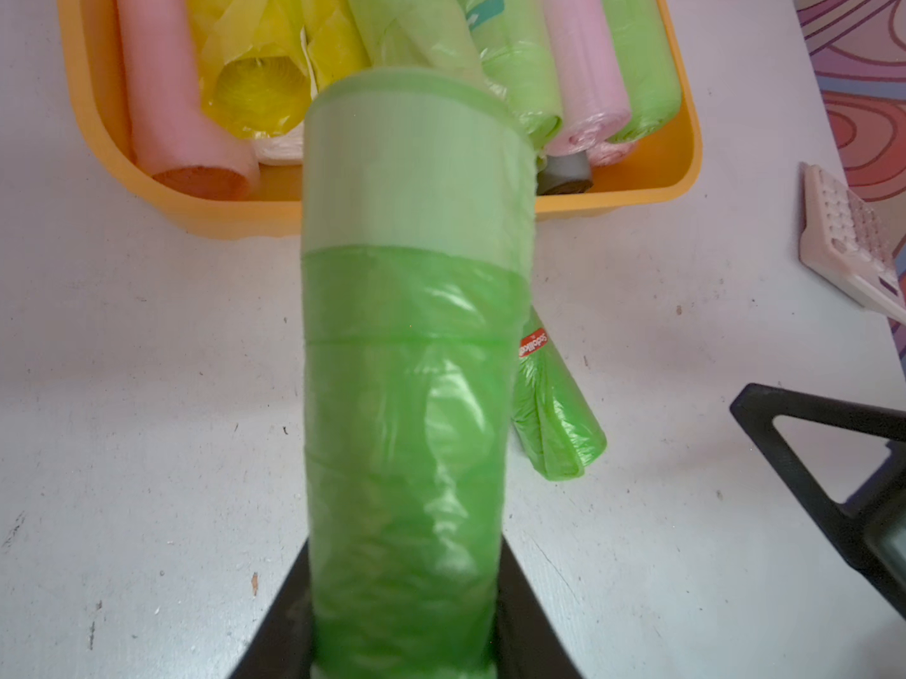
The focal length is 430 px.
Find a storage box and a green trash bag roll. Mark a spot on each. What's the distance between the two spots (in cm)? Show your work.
Storage box: at (660, 168), depth ≈ 29.1 cm
Green trash bag roll: at (418, 170), depth ≈ 6.5 cm
Gap in the image plane ≈ 19.2 cm
Depth gap = 29.1 − 6.5 = 22.6 cm
Total distance = √(gap in the image plane² + depth gap²) = √(19.2² + 22.6²) = 29.7 cm
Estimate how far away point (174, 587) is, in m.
0.20
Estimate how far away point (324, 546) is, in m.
0.07
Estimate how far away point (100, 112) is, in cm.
15.9
